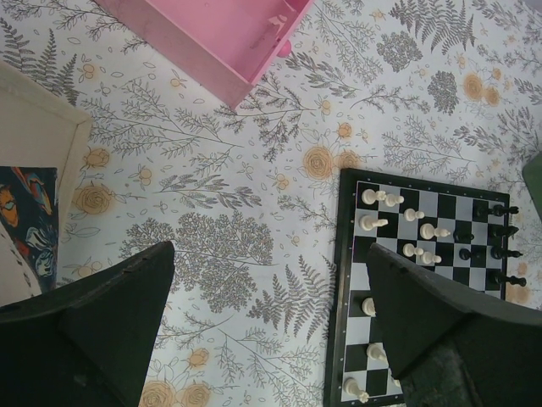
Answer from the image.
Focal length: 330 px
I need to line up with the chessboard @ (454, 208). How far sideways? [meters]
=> To line the gripper up with the chessboard @ (454, 208), it needs to move 0.25 m right.
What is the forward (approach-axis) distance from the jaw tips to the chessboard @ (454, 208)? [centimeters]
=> Along the gripper's pointing direction, the chessboard @ (454, 208) lies ahead of the fingertips by 20 cm.
